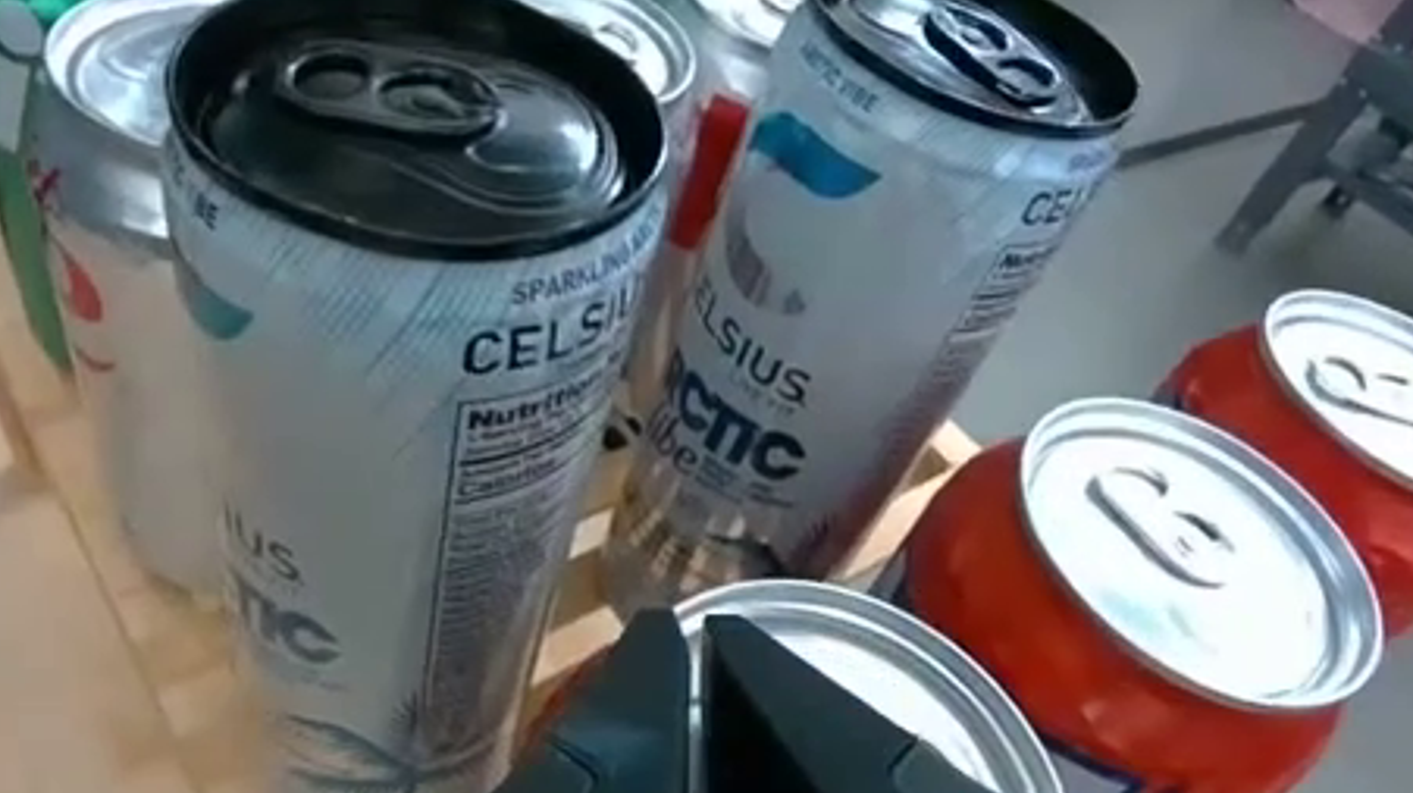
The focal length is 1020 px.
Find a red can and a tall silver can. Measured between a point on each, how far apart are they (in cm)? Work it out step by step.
Red can: pixel (1126, 562), depth ~ 13.9 cm
Tall silver can: pixel (950, 95), depth ~ 14.1 cm
Offset across the image ~ 6.9 cm
Depth offset = 14.1 - 13.9 = 0.2 cm
Straight-line distance = sqrt(offset across the image**2 + depth offset**2) = sqrt(6.9**2 + 0.2**2) = 6.9 cm
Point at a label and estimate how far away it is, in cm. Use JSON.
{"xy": [415, 374], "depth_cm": 10.6}
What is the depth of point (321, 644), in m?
0.148
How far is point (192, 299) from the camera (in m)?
0.111
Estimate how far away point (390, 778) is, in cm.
18.1
